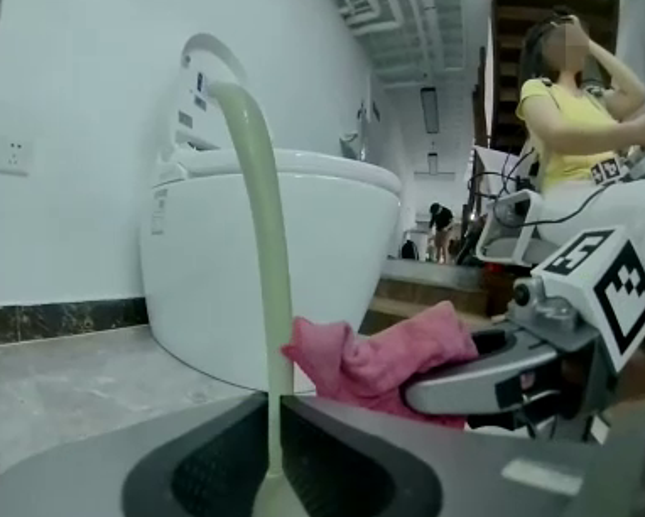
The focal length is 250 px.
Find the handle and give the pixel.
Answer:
[262,264]

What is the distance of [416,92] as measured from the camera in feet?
10.542

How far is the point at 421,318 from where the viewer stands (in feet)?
0.592

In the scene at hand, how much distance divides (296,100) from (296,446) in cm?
159.3

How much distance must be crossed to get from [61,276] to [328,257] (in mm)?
655

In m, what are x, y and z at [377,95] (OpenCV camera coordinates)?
(0.747, -2.012, 2.959)

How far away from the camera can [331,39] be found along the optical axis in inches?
68.29

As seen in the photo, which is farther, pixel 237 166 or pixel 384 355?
pixel 237 166

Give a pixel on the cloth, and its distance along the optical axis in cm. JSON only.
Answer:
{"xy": [380, 353], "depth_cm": 16.7}

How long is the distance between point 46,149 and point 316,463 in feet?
2.565

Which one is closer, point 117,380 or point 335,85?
point 117,380

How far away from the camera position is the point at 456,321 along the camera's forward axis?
0.585ft

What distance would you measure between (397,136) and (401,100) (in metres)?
0.675

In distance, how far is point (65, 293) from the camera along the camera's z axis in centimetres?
44.1

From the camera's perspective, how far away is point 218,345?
456mm

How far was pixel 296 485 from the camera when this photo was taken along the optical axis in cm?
8.5

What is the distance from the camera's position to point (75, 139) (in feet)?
1.396

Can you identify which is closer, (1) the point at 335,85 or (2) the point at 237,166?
(2) the point at 237,166

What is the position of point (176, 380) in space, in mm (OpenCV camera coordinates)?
(-282, 247, 419)
